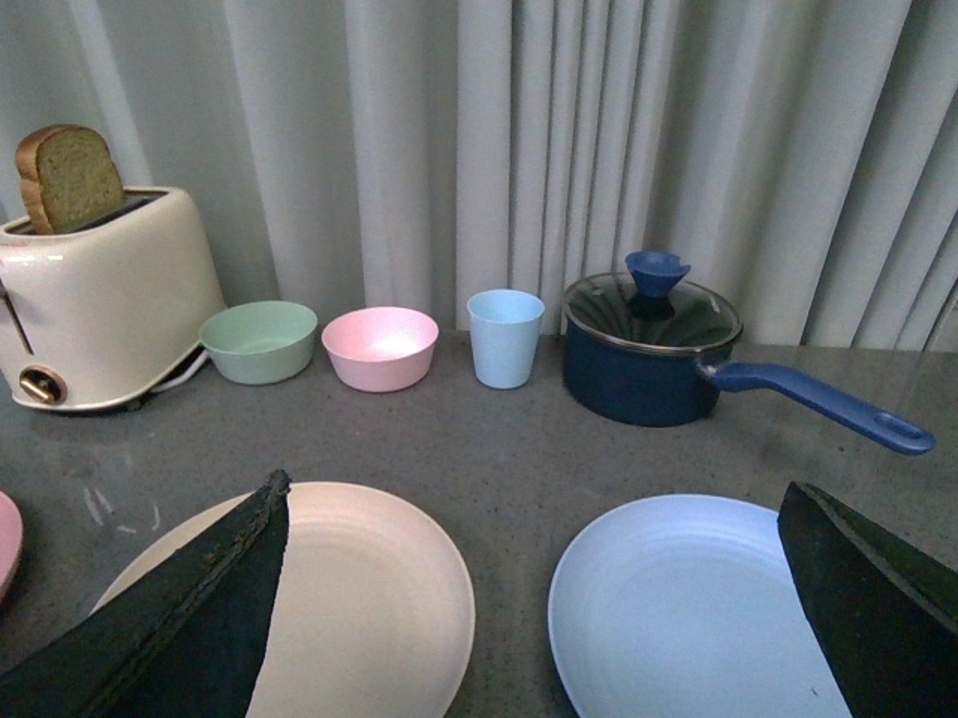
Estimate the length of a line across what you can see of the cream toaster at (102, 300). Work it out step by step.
Actual span ≈ 15.7 cm
Opposite edges: (82, 227), (131, 402)
Span in pixels = sqrt((131 - 82)^2 + (402 - 227)^2) = 182 px
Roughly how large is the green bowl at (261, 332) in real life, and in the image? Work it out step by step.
Actual span ≈ 10.8 cm
Opposite edges: (201, 342), (315, 342)
Span in pixels = 315 - 201 = 114 px
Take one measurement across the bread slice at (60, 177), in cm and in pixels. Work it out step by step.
Actual span ≈ 8.8 cm
Opposite edges: (21, 191), (111, 161)
Span in pixels = sqrt((111 - 21)^2 + (191 - 161)^2) = 95 px
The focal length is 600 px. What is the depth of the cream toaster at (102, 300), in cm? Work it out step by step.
Depth = focal length * actual span / span in pixels = 600 * 15.7 / 182 = 51.8 cm
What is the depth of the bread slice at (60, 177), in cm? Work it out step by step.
Depth = focal length * actual span / span in pixels = 600 * 8.8 / 95 = 55.6 cm
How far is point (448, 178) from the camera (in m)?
0.640
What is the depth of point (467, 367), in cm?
63.3
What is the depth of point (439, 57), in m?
0.574
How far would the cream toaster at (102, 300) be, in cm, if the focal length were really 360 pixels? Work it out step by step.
Depth = focal length * actual span / span in pixels = 360 * 15.7 / 182 = 31.1 cm
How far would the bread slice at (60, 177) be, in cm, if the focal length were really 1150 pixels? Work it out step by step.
Depth = focal length * actual span / span in pixels = 1150 * 8.8 / 95 = 106.5 cm
